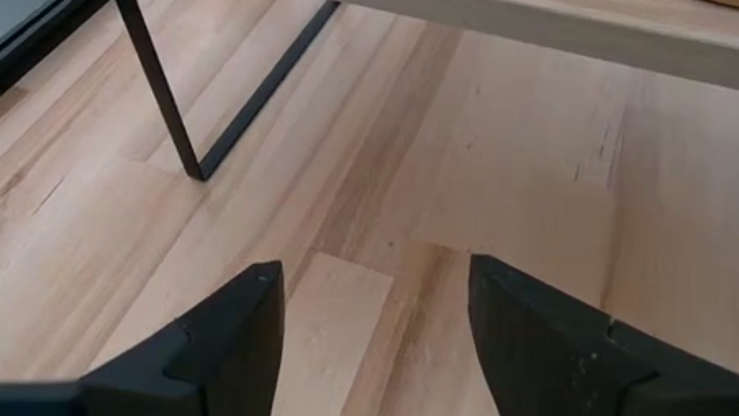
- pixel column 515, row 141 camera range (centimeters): 31.1
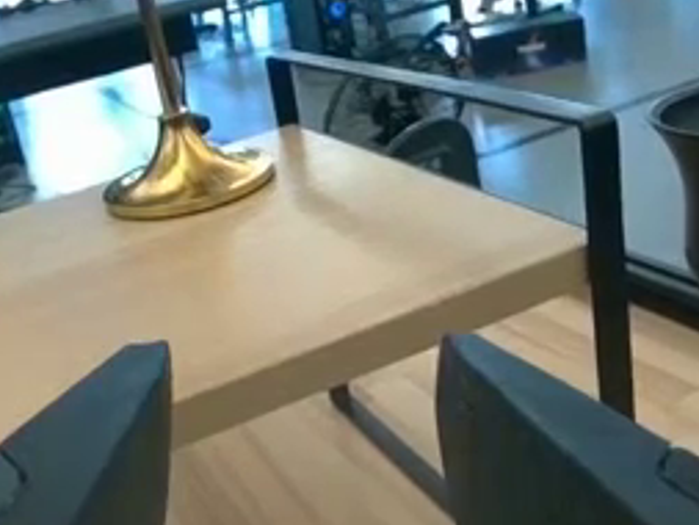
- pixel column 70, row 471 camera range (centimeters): 6.7
